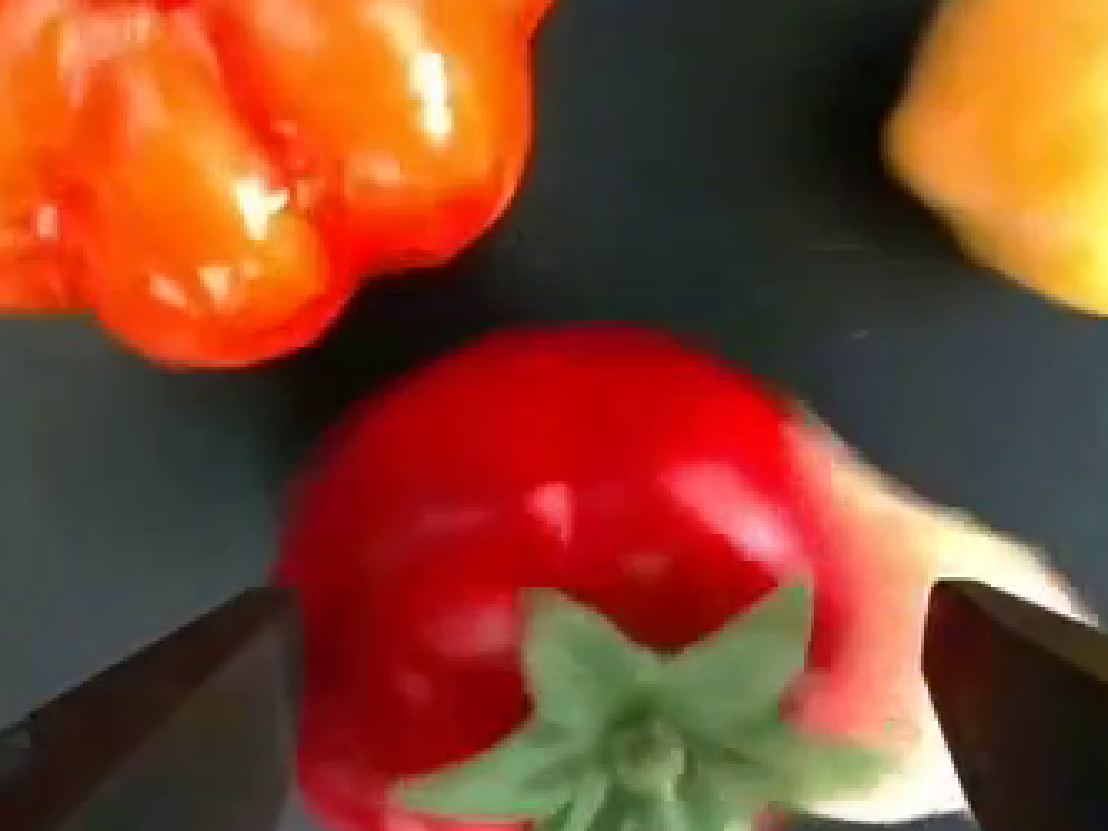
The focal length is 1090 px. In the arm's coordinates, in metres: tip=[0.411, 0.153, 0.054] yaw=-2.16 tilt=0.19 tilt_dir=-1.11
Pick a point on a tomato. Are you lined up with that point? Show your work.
Tomato: at (579, 609)
Where the gripper would land: (637, 626)
Gap right in the picture ≈ -0.007 m
Gap up in the picture ≈ 0.005 m
Picture right, in the arm's axes = (cos(yaw), sin(yaw)) = (cos(-2.16), sin(-2.16)) = (-0.556, -0.831)
Picture up, in the arm's axes = (-sin(yaw), cos(yaw)) = (0.831, -0.556)
Move = gap right × picture right + gap up × picture up = -0.007 × (-0.556, -0.831) + 0.005 × (0.831, -0.556) = (0.008, 0.003) m
New position = tip + move = (0.411, 0.153) + (0.008, 0.003) = (0.419, 0.156) m
Length of the move = √(0.008² + 0.003²) = 0.009 m
Lined up (within 0.02 m)? 0.009 < 0.02, so yes
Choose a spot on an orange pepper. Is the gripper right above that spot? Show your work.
Orange pepper: at (165, 58)
Where the gripper would land: (637, 626)
Gap right in the picture ≈ -0.042 m
Gap up in the picture ≈ 0.054 m
Picture right, in the arm's axes = (cos(yaw), sin(yaw)) = (cos(-2.16), sin(-2.16)) = (-0.556, -0.831)
Picture up, in the arm's axes = (-sin(yaw), cos(yaw)) = (0.831, -0.556)
Move = gap right × picture right + gap up × picture up = -0.042 × (-0.556, -0.831) + 0.054 × (0.831, -0.556) = (0.068, 0.005) m
New position = tip + move = (0.411, 0.153) + (0.068, 0.005) = (0.479, 0.158) m
Length of the move = √(0.068² + 0.005²) = 0.068 m
Lined up (within 0.02 m)? 0.068 ≥ 0.02, so no
